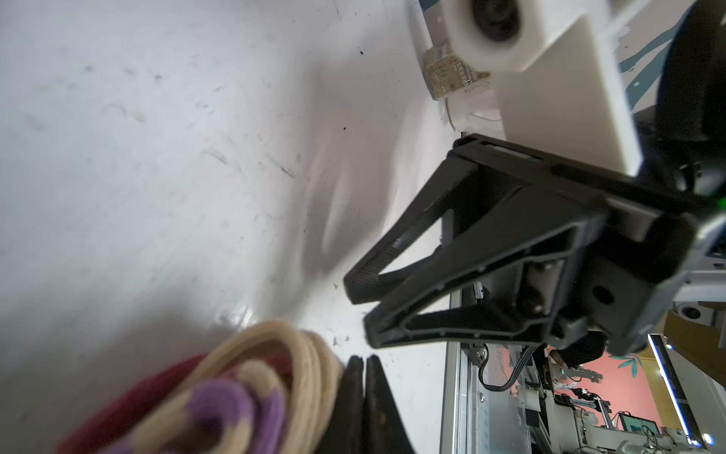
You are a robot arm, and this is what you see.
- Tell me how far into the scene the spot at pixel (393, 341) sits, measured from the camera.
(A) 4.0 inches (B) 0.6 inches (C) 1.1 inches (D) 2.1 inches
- A
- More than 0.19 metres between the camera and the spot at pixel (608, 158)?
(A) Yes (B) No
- B
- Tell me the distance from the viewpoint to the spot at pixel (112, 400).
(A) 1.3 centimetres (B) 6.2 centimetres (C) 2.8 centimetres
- B
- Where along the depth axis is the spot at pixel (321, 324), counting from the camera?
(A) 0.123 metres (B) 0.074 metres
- A
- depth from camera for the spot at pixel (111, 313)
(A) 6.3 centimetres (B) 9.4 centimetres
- A
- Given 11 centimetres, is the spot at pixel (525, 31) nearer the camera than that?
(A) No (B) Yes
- B
